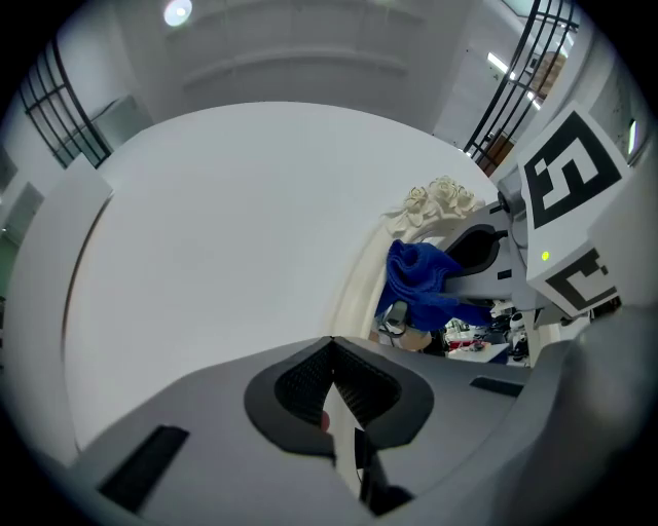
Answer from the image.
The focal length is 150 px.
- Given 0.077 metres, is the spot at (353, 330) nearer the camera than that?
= nope
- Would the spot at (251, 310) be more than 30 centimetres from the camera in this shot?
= nope
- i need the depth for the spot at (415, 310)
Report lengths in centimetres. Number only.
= 14.6
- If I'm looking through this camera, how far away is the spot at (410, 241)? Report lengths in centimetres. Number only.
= 19.5
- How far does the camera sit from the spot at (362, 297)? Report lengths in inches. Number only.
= 6.0
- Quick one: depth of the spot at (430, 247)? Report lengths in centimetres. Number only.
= 13.3
